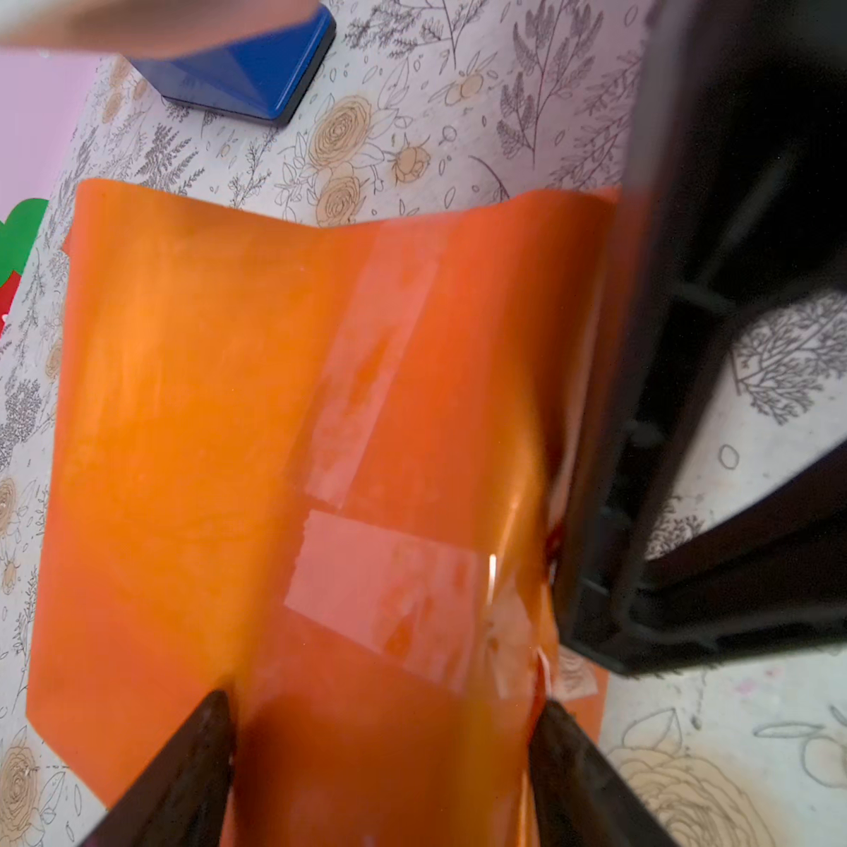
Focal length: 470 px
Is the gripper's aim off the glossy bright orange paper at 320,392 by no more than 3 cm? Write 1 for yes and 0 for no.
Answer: 0
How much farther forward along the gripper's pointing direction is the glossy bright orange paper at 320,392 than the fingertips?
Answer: The glossy bright orange paper at 320,392: 3 cm.
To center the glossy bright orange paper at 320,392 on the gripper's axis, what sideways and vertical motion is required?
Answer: It's 1 cm left and 5 cm up.
